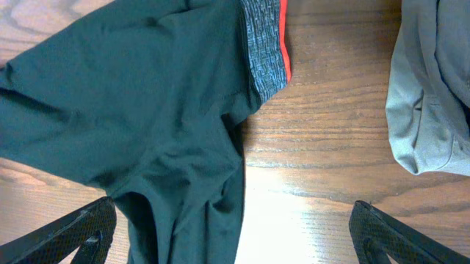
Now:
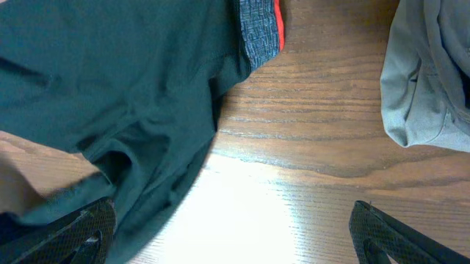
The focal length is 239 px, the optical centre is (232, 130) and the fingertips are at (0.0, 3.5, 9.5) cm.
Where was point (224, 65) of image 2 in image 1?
[235, 101]
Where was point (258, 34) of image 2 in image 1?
[266, 70]
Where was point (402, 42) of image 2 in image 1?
[403, 74]
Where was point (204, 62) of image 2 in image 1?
[217, 98]
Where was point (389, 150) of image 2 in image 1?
[400, 177]
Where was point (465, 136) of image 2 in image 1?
out of view
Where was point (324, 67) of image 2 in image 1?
[330, 97]
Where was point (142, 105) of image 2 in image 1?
[160, 141]
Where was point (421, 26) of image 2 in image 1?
[420, 60]
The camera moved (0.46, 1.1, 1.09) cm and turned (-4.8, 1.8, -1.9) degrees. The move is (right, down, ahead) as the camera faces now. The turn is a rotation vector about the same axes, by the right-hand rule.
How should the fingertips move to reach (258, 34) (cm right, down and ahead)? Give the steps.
In image 1: (266, 70)
Lens distortion: small
Corrected for the turn = (266, 70) rotated by (4.8, -1.8, 1.9) degrees = (261, 50)
Parallax in y = 50 - 34 = 16 px
Pixels from centre = 50 - 130 = -80 px
Depth = (focal length * move down - pixels from centre * move ahead) / parallax = (239 * 1.1 - (-80) * 1.09) / 16 = (262.9 - (-87.2)) / 16 = 350.1 / 16 = 21.9 cm
Right of the camera = (x - centre x) * depth / focal length = (258 - 232) * 21.9 / 239 = 2.4 cm
Down from the camera = (y - centre y) * depth / focal length = (34 - 130) * 21.9 / 239 = -8.8 cm
Offset = (right, down, depth) - fingertips = (2.4, -8.8, 21.9) - (0.0, 3.5, 9.5) = (2.4, -12.3, 12.4) cm
Would the fingertips close on that exact spot? no
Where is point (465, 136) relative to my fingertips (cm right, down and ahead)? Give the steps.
In image 1: out of view, so can't triangulate
Depth ≈ 18.2 cm
Right of the camera ≈ 17.9 cm
Down from the camera ≈ 0.5 cm
Offset = (right, down, depth) - fingertips = (17.9, 0.5, 18.2) - (0.0, 3.5, 9.5) = (17.9, -3.0, 8.7) cm
Would the fingertips close on that exact spot? no
